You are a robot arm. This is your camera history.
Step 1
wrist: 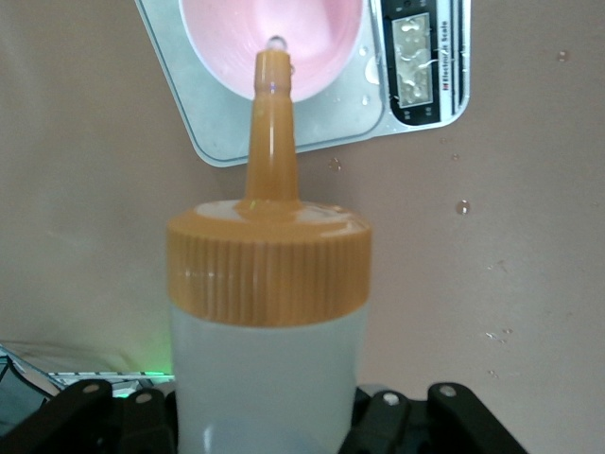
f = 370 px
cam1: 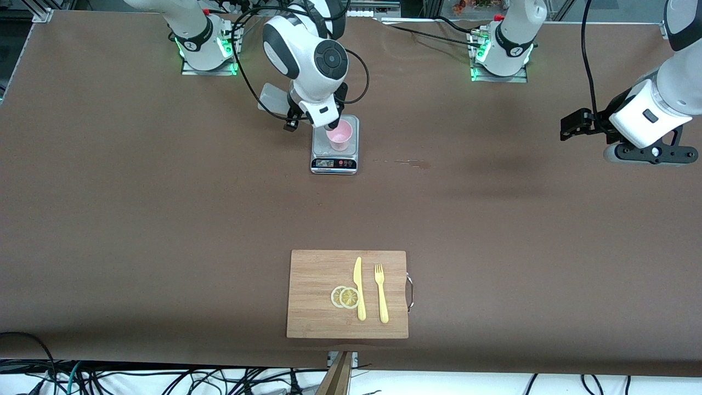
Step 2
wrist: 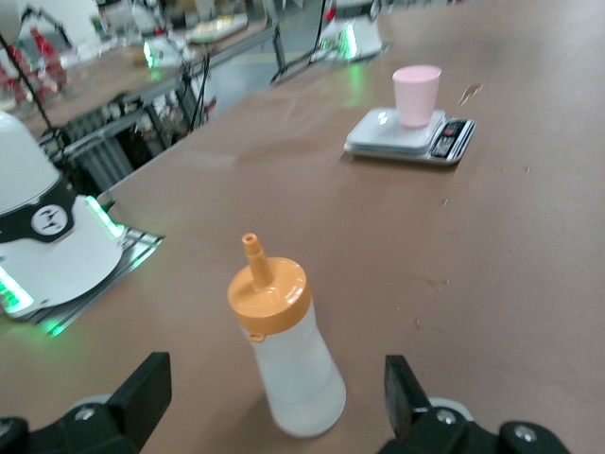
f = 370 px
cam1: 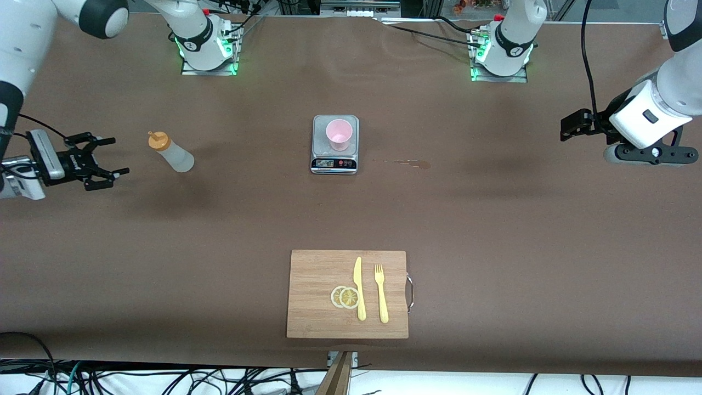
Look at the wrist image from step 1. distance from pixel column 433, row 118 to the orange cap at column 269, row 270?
~21.8 cm.
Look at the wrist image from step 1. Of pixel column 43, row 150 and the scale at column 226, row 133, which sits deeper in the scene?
Pixel column 43, row 150.
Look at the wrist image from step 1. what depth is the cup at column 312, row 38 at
~22.4 cm.
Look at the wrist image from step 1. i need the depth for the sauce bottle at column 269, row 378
~8.7 cm.
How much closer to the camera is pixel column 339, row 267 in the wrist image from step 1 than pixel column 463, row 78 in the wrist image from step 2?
62.5 cm.
